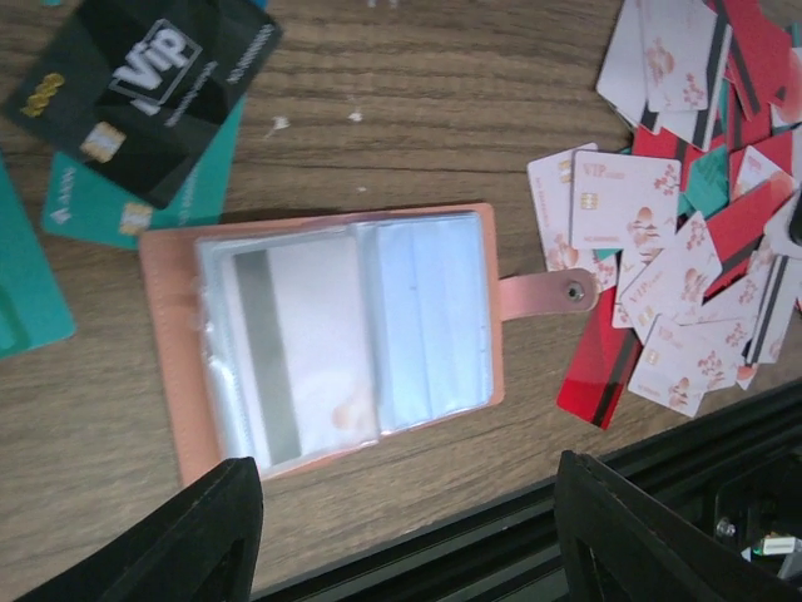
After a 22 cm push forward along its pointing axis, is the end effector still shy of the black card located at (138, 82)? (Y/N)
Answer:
N
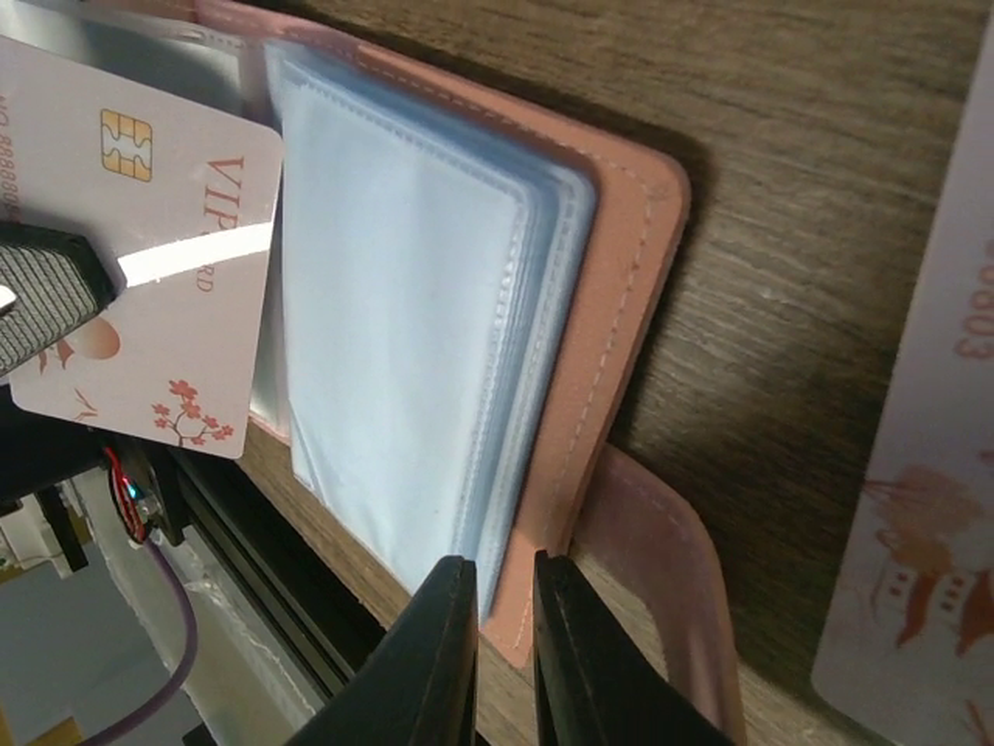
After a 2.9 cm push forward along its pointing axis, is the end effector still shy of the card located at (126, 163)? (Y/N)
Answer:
Y
